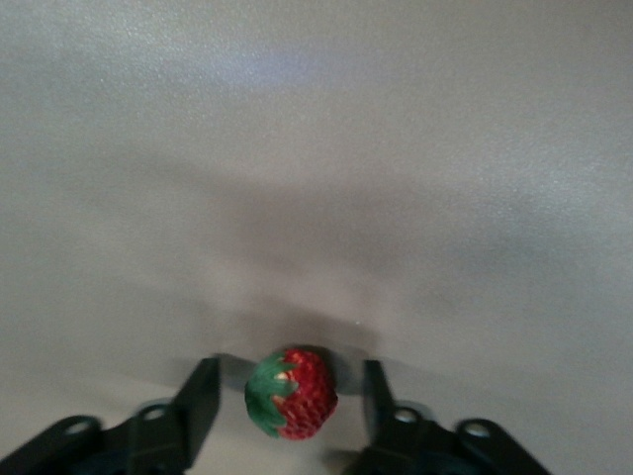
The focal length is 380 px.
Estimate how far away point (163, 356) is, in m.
0.153
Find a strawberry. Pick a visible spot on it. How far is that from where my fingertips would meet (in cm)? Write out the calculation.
Where the fingertips would meet: pixel (293, 378), depth ~ 16.4 cm
Strawberry: pixel (291, 398), depth ~ 12.7 cm
Ahead = object depth - fingertip depth = 12.7 - 16.4 = -3.7 cm
Right of the fingertips ~ 0.2 cm
Down from the fingertips ~ -0.7 cm
Straight-line distance = sqrt(ahead**2 + right**2 + down**2) = sqrt((-3.7)**2 + 0.2**2 + (-0.7)**2) = 3.8 cm
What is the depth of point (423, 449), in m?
0.102
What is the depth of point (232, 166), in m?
0.135
